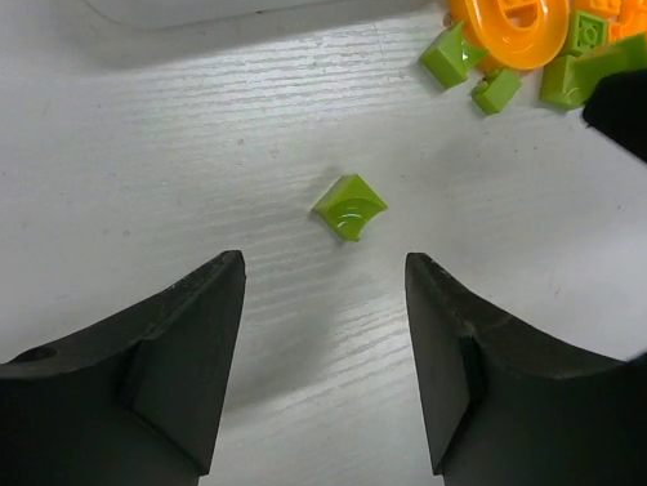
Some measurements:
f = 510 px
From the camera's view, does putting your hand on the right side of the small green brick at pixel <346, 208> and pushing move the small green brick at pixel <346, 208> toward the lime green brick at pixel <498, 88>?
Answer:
no
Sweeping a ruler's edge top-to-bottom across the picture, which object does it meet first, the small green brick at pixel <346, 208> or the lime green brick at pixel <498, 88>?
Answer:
the lime green brick
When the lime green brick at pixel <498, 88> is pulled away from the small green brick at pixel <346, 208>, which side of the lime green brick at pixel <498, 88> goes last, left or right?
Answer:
left
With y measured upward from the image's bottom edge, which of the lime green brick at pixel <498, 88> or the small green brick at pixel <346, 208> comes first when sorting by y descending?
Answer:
the lime green brick
